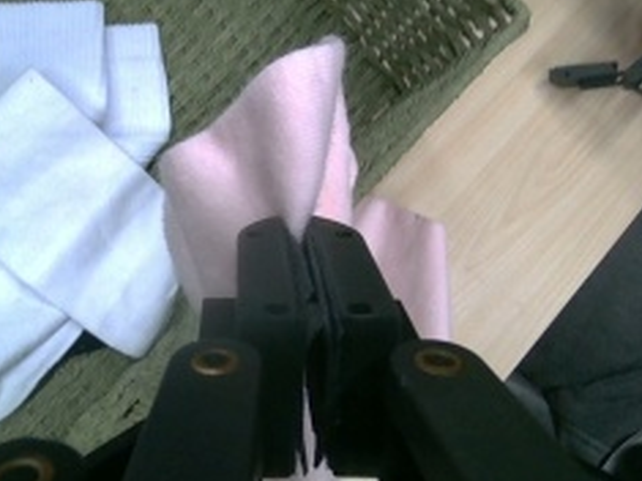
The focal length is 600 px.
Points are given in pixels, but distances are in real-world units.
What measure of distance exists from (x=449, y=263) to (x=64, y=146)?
24.4 cm

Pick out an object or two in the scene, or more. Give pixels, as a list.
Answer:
- pink sock (280, 162)

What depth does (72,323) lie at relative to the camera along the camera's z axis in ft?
0.926

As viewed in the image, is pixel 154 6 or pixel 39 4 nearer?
pixel 39 4

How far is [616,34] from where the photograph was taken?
0.452 meters

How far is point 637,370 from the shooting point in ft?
1.721

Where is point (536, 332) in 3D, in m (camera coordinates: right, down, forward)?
(0.140, 0.060, 0.416)

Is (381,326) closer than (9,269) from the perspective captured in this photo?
Yes

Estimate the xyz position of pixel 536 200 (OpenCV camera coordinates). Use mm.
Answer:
(142, -27, 420)

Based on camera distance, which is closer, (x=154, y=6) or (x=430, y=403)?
(x=430, y=403)

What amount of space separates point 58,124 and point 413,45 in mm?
193

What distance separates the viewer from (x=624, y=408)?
525 mm

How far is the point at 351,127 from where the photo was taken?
0.365 metres

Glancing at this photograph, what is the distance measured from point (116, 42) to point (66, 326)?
152 millimetres

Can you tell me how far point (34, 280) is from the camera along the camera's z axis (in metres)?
0.270

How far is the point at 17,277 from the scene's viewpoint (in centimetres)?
26.9

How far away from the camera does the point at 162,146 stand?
12.22 inches

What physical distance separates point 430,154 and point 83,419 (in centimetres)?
26.0
